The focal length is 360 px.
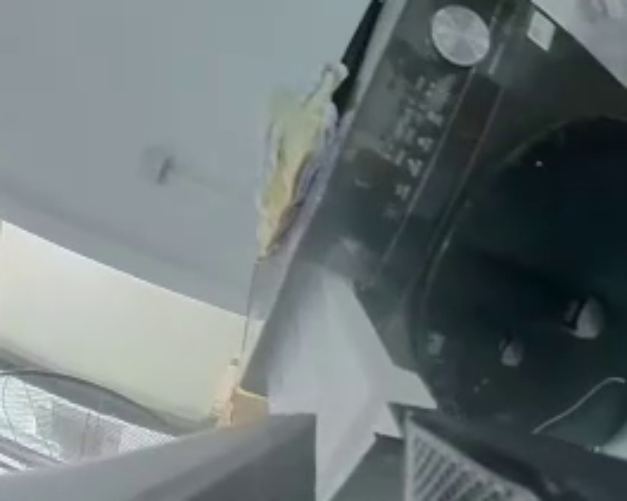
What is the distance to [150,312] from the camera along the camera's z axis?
5.089 ft

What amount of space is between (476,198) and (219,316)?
138.7 centimetres

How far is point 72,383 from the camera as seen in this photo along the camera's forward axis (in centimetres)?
165.3

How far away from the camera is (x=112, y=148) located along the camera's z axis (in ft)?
3.380

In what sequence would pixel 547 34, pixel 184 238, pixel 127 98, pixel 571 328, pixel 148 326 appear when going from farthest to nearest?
pixel 148 326 > pixel 184 238 > pixel 127 98 > pixel 571 328 > pixel 547 34

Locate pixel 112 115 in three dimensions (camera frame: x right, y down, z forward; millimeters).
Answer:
(-616, -403, 995)

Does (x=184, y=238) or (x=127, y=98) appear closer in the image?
(x=127, y=98)

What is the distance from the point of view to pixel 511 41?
0.324 meters

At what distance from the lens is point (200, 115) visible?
101.6 centimetres

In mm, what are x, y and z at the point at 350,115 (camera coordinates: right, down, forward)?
(37, -143, 361)

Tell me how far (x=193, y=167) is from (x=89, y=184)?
0.354m

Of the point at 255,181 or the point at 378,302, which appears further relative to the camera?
the point at 255,181

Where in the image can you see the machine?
[549, 233]

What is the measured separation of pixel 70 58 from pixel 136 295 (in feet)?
3.197

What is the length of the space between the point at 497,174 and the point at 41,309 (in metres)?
1.944

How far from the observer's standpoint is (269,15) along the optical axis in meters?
0.928

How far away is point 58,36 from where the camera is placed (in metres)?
0.893

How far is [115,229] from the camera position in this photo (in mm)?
1118
